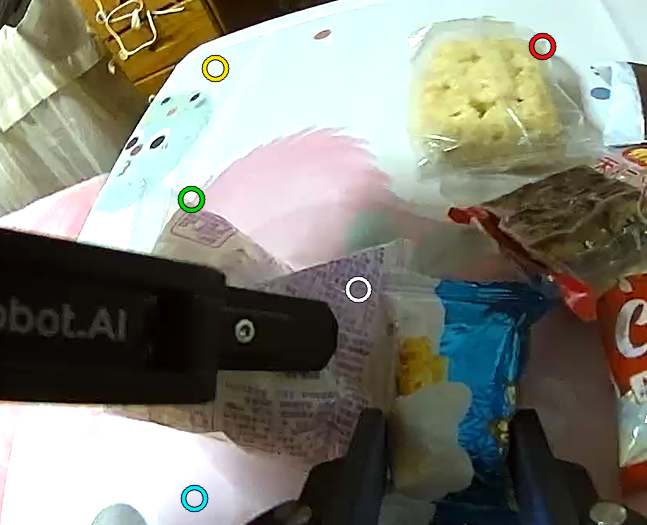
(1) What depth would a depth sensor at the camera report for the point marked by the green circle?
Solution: 26.0cm
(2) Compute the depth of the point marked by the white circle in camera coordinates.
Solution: 13.4cm
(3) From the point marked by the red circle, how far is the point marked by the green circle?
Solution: 19.2cm
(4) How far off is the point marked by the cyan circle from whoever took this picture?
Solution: 15.9cm
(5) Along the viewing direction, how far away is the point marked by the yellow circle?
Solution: 35.6cm
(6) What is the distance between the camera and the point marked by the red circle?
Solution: 18.1cm
